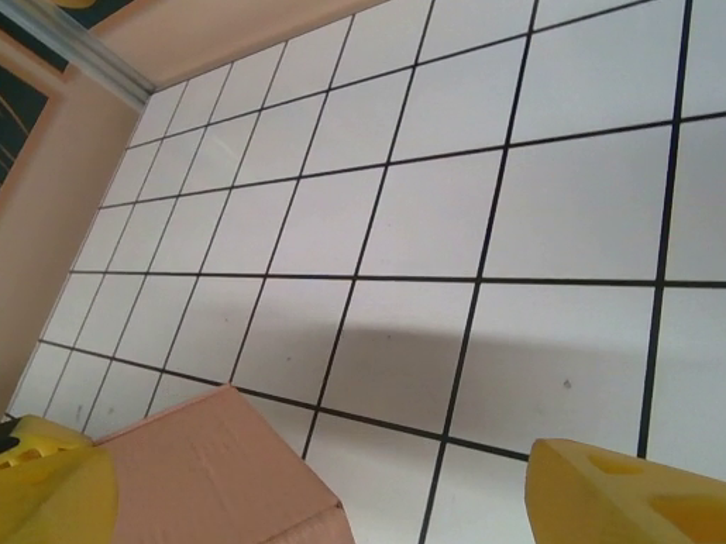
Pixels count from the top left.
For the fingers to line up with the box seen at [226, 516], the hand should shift 2.9 centimetres left.
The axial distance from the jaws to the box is 6.1 centimetres.
